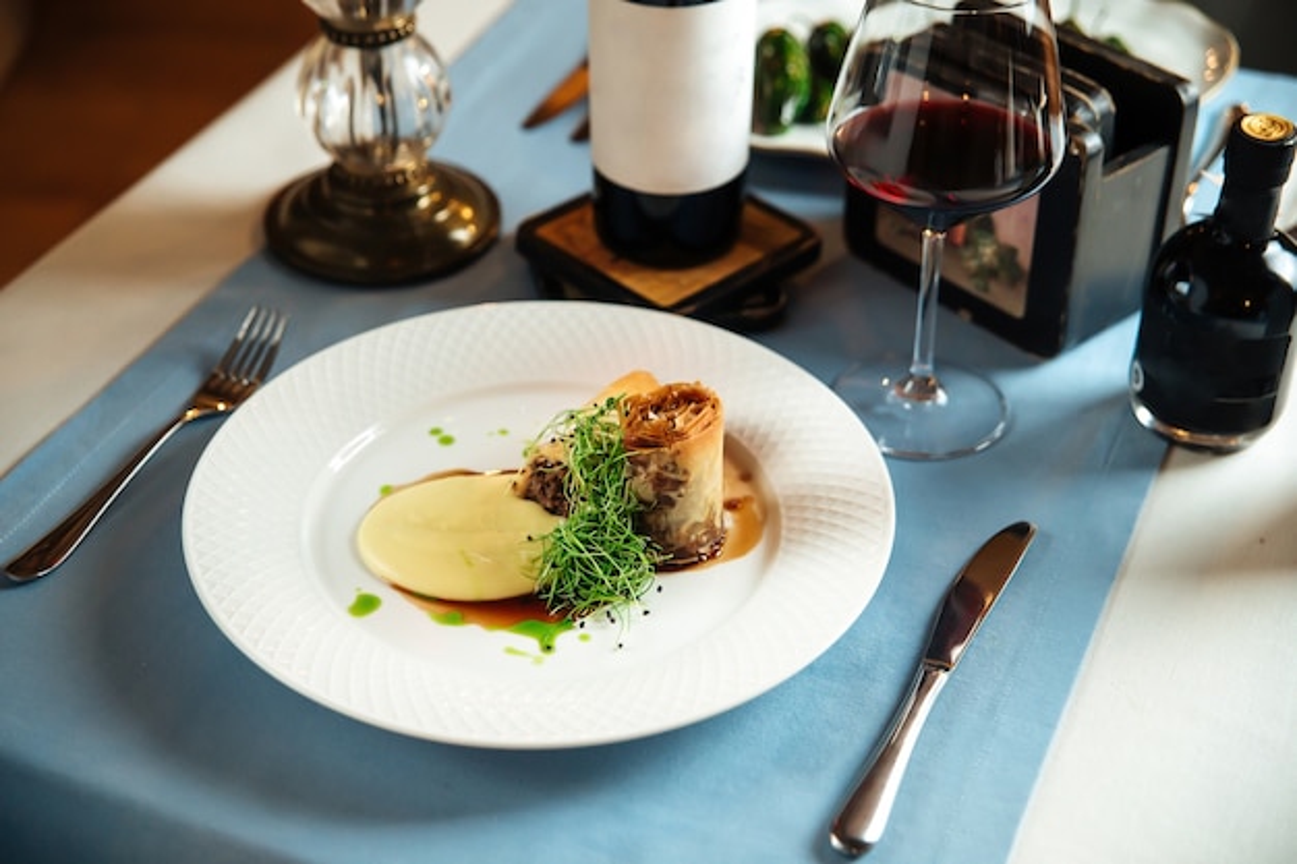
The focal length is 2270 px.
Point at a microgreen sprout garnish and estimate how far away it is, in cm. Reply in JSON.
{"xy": [595, 521], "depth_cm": 92.7}
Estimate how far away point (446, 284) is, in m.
1.150
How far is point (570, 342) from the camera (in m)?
1.055
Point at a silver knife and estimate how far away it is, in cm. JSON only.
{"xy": [929, 684], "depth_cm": 89.2}
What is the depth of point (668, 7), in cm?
101.5
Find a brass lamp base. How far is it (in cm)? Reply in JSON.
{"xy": [382, 224], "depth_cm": 116.0}
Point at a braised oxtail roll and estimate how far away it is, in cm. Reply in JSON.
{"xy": [655, 465], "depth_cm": 92.4}
